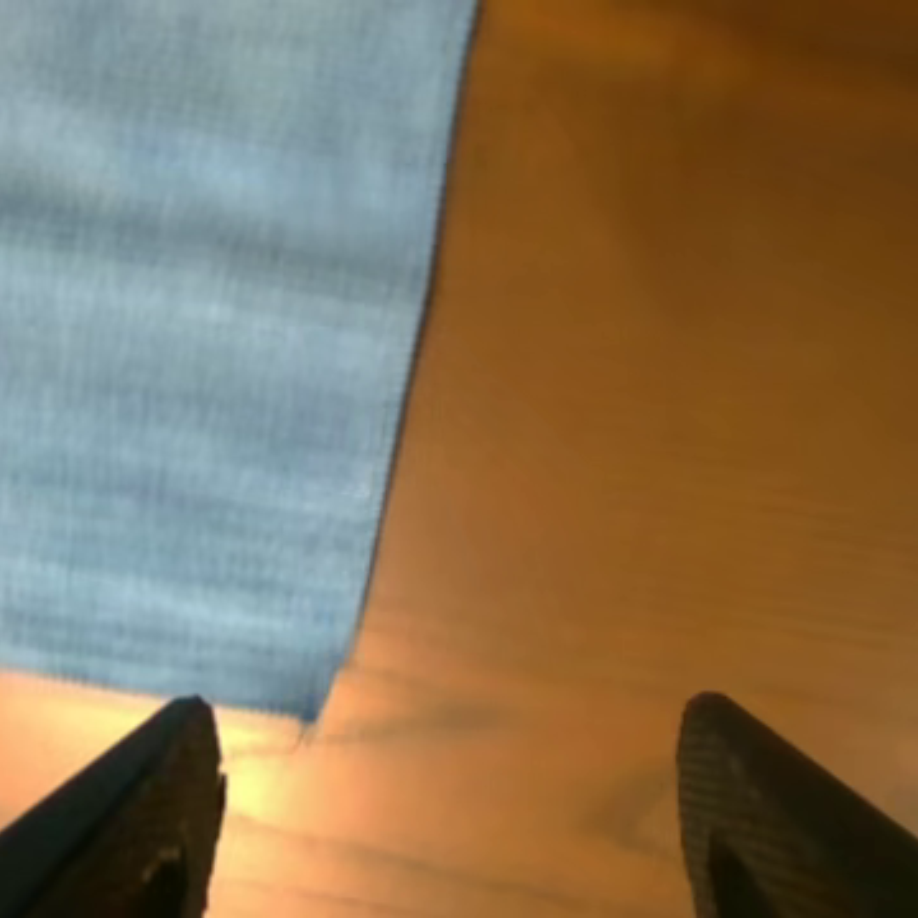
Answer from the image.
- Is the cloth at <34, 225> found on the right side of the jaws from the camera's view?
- no
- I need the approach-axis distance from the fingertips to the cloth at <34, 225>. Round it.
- Looks like 0.15 meters.
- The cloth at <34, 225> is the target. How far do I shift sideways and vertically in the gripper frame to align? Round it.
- Move 0.11 meters to the left and 0.04 meters up.
